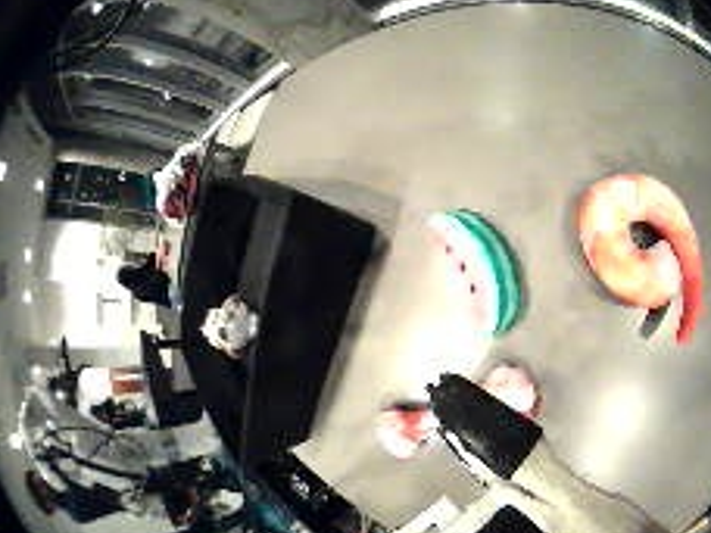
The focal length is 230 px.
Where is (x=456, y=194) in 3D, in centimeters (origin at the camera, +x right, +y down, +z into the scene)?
(11.6, -8.7, 25.6)

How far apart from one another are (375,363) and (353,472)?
0.657 feet

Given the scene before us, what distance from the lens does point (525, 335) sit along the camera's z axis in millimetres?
184

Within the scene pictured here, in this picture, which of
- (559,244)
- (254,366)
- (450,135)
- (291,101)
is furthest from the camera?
(291,101)

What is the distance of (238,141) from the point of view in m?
1.865

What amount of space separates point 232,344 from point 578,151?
2.093 feet

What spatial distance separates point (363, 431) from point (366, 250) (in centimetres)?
26.0

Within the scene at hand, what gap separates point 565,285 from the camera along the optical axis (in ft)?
0.547

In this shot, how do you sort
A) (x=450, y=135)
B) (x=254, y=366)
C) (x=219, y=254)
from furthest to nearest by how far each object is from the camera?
(x=219, y=254) > (x=450, y=135) > (x=254, y=366)

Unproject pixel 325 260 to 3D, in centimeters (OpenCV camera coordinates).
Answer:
(-3.4, -0.7, 26.7)

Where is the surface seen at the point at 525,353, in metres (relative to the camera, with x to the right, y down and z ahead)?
(0.164, 0.082, 0.180)

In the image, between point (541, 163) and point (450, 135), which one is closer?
point (541, 163)

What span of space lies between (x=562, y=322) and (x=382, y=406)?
24.1cm

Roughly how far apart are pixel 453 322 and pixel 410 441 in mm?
142

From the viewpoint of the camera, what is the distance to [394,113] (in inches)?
13.41

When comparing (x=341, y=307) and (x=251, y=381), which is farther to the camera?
(x=341, y=307)

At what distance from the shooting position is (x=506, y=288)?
16.5cm

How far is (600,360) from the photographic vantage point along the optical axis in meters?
0.130

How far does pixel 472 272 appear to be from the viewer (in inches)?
7.33

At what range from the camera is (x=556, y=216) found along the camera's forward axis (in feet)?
0.594

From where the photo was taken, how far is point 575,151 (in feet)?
0.559

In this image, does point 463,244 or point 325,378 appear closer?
point 463,244

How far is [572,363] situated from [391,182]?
1.012ft
